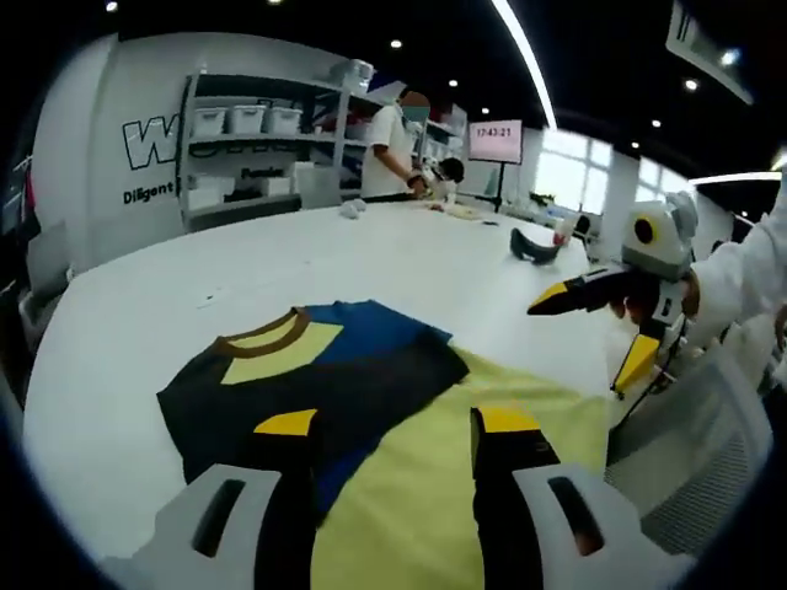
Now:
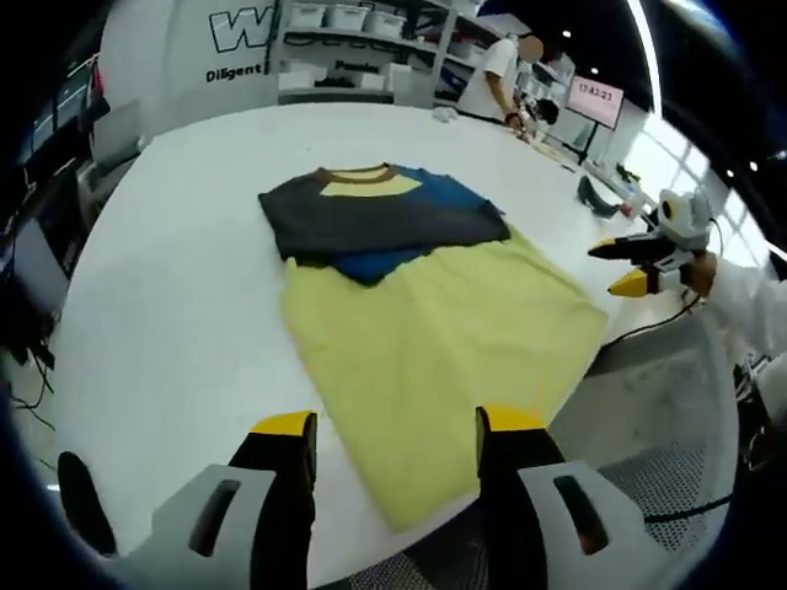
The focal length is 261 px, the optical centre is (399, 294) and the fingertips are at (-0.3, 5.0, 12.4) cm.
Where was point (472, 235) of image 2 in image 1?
[421, 391]
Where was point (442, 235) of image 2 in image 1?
[383, 411]
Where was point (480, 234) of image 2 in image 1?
[430, 385]
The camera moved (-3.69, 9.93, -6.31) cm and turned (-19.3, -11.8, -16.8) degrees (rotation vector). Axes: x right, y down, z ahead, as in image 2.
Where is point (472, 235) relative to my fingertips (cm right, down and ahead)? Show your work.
In image 1: (421, 391)
Lens distortion: too large to triangulate
Estimated depth ~ 32.3 cm
Right of the camera ~ 9.6 cm
Down from the camera ~ -7.7 cm
Offset = (right, down, depth) - fingertips = (9.6, -7.7, 32.3) - (-0.3, 5.0, 12.4) = (9.9, -12.7, 19.9) cm
Between the fingers? no
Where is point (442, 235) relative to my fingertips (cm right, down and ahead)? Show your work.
In image 1: (383, 411)
Lens distortion: too large to triangulate
Estimated depth ~ 30.7 cm
Right of the camera ~ 5.2 cm
Down from the camera ~ -7.2 cm
Offset = (right, down, depth) - fingertips = (5.2, -7.2, 30.7) - (-0.3, 5.0, 12.4) = (5.5, -12.2, 18.3) cm
Between the fingers? no
